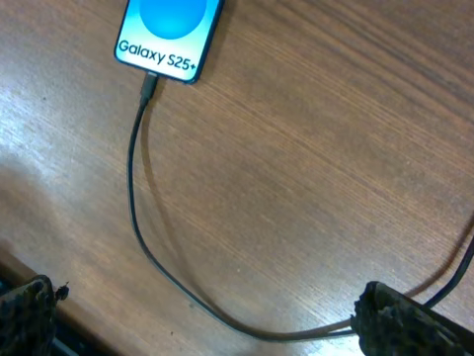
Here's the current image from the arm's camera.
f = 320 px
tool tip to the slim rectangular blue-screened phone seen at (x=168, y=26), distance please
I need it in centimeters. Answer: 22.1
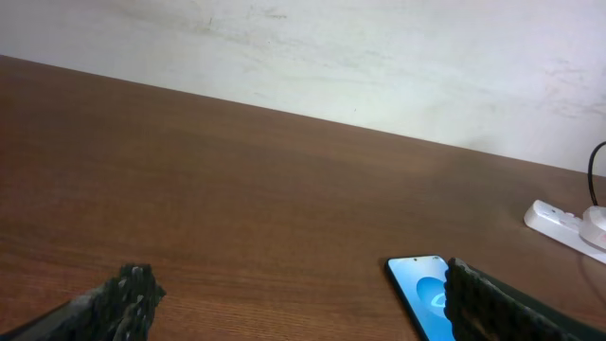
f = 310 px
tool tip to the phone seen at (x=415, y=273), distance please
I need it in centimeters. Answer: 26.7
